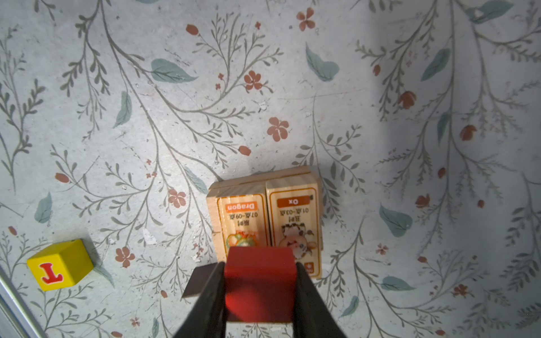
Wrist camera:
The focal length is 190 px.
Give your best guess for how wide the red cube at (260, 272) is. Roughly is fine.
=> About 29 millimeters.
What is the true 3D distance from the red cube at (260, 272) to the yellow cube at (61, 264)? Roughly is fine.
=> 174 millimeters or so.
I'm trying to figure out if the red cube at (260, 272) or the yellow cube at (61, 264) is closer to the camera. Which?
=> It's the red cube.
